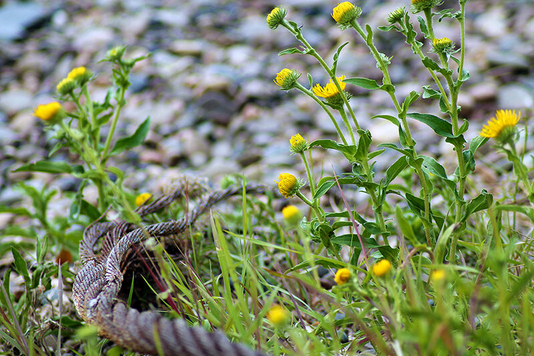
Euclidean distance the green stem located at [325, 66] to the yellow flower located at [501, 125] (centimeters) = 15
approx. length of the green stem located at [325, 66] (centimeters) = 11
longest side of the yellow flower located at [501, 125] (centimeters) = 3
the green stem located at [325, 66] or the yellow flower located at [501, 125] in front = yellow flower
